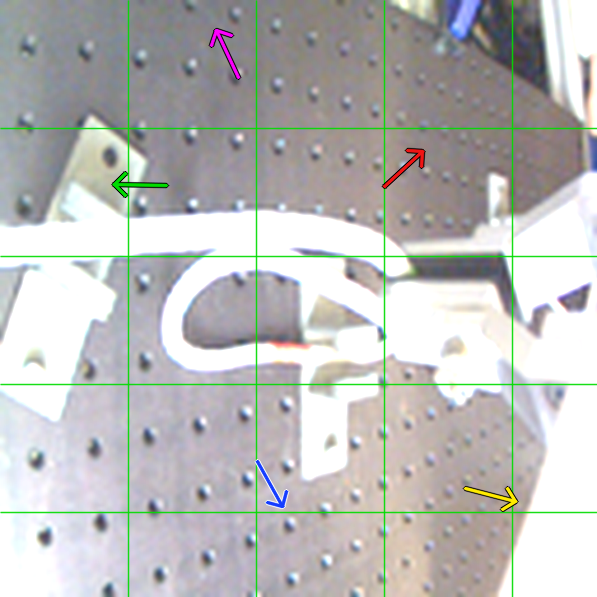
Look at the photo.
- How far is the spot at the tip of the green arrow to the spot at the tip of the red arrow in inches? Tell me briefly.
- Looks like 8.2 inches.
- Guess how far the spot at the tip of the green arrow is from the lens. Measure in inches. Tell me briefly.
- Depth: 7.5 inches.
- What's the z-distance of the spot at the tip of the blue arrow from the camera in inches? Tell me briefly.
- 9.6 inches from the camera.
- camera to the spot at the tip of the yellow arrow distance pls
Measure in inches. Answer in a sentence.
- I'd say 16.1 inches.
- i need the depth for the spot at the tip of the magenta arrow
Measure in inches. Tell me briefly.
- 8.7 inches, roughly.
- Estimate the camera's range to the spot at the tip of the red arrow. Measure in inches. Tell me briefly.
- Close to 12.5 inches.
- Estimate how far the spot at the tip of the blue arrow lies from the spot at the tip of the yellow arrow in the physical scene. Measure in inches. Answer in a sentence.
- I'd say 10.8 inches.
